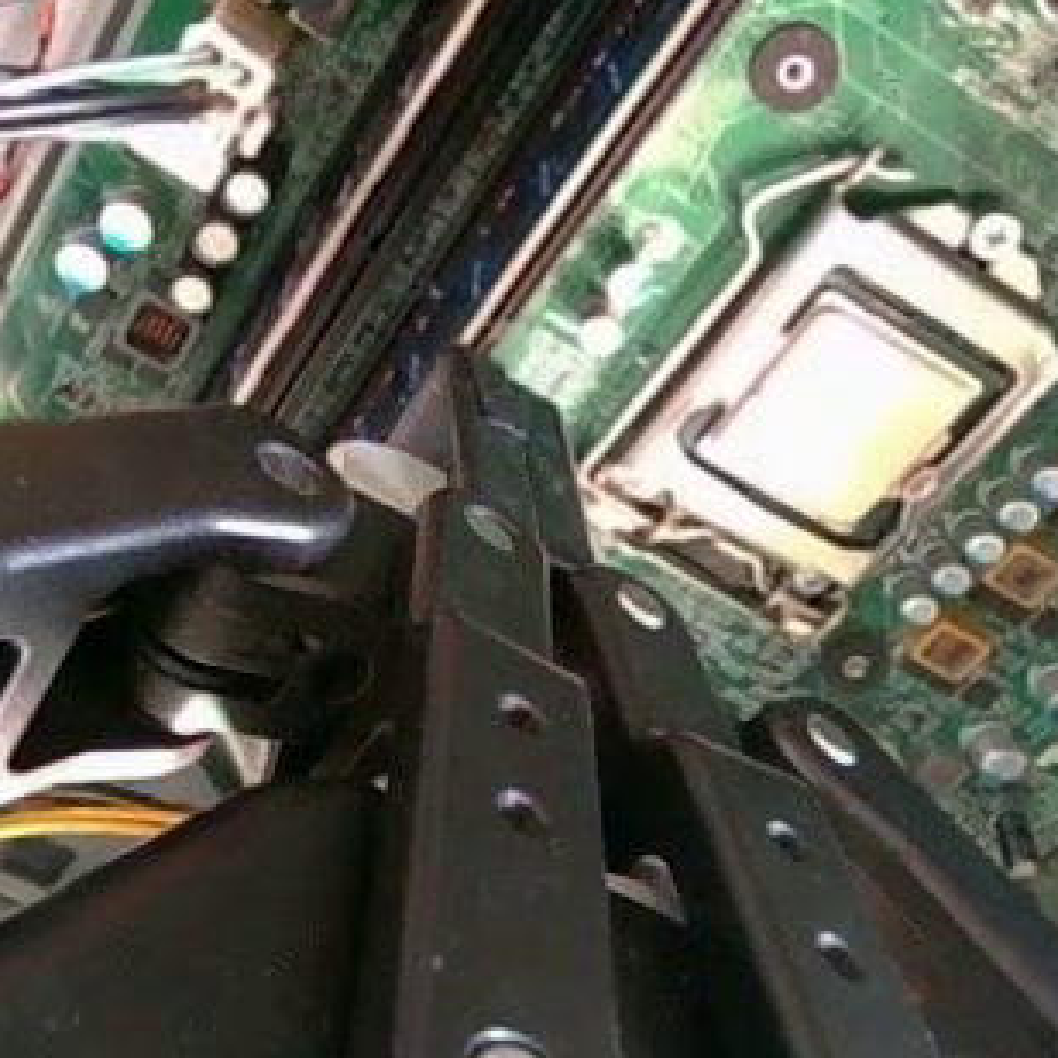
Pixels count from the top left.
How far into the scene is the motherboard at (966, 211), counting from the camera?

7.6 inches

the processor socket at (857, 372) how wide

2.5 inches

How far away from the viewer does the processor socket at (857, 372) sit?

8.0 inches

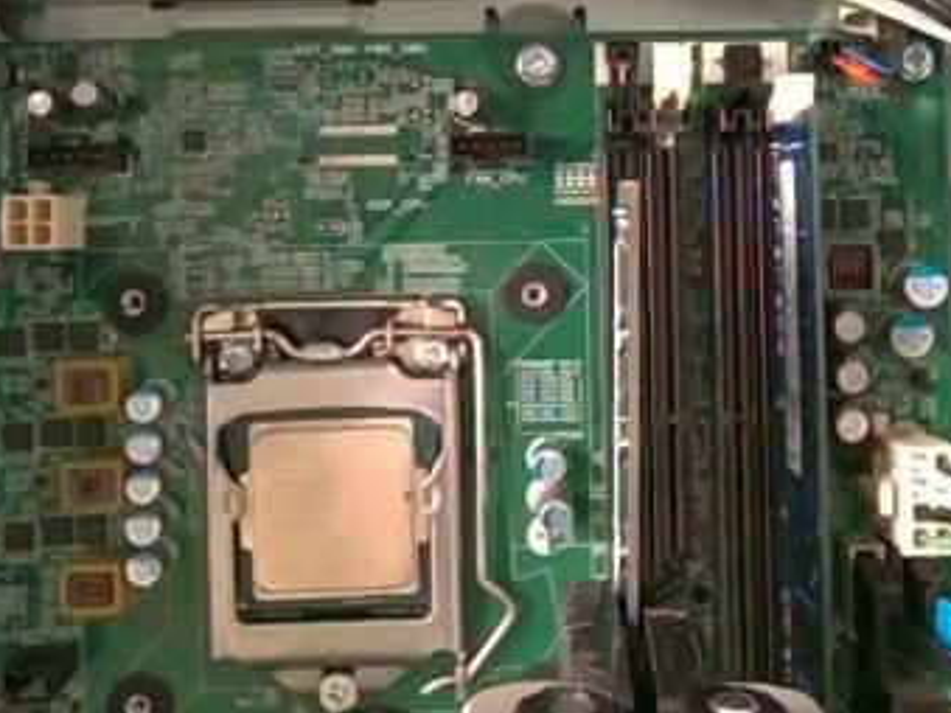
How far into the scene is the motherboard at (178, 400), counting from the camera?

8.1 inches

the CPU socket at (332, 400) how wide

1.8 inches

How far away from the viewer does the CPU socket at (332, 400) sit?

8.1 inches

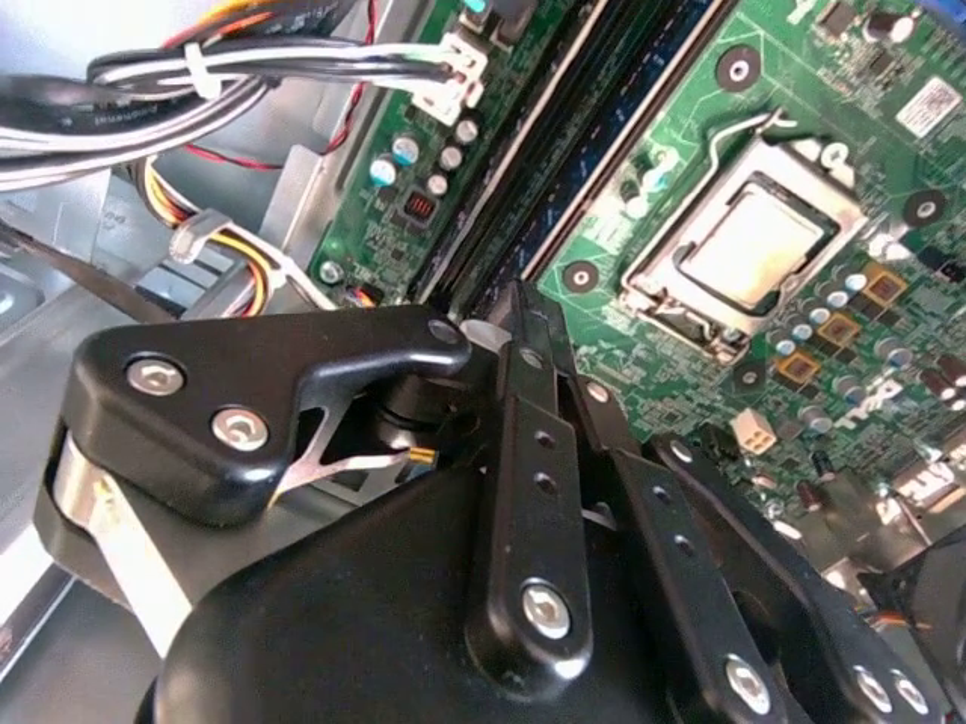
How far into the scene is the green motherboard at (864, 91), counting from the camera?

6.5 inches

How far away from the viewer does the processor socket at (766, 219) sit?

7.1 inches

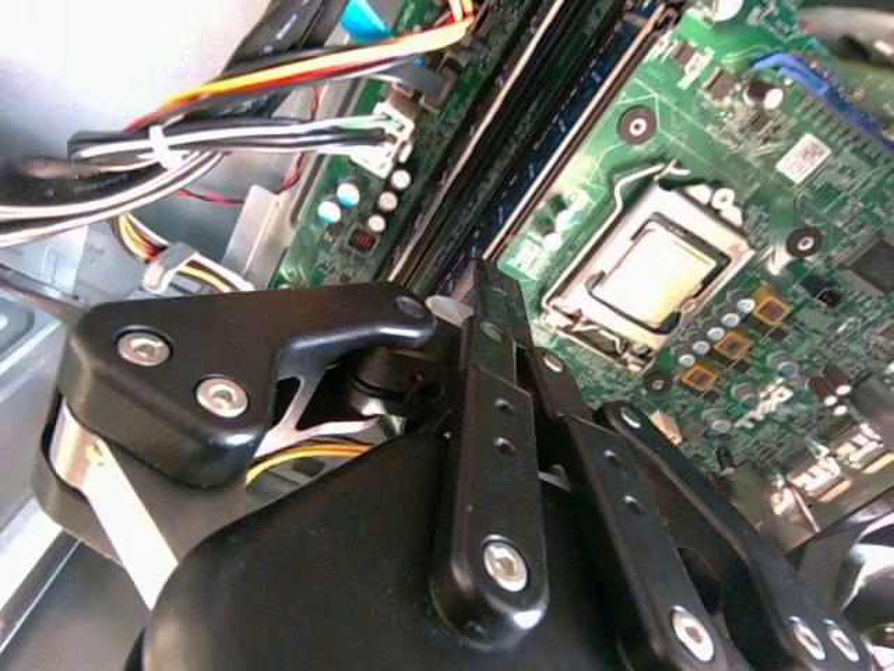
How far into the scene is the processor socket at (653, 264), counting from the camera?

7.7 inches

